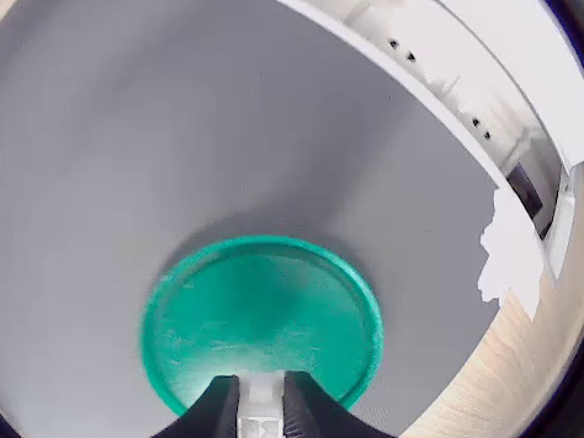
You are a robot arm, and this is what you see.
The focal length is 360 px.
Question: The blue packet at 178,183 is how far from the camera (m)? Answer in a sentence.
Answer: No blue packet in view, so I can't say.

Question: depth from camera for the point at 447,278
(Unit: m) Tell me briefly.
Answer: Close to 0.124 m.

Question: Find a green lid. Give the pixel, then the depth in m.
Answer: 258,320, 0.111 m

